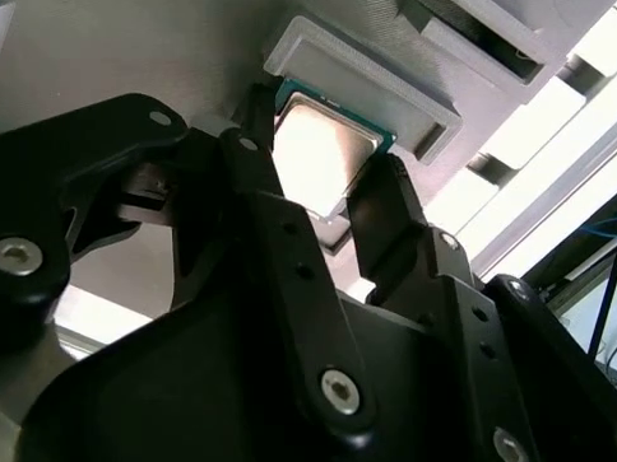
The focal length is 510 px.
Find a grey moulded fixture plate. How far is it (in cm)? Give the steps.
Location: (311, 52)
Opposite edges: (274, 34), (451, 138)
Size in pixels = sqrt((451 - 274)^2 + (138 - 34)^2) = 205 px
Actual size ≈ 5.9 cm
Distance from the camera = focal length * actual size / size in pixels = 510 * 5.9 / 205 = 14.7 cm
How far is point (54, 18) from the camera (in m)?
0.142
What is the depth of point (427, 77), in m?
0.149
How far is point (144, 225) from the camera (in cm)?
17.9
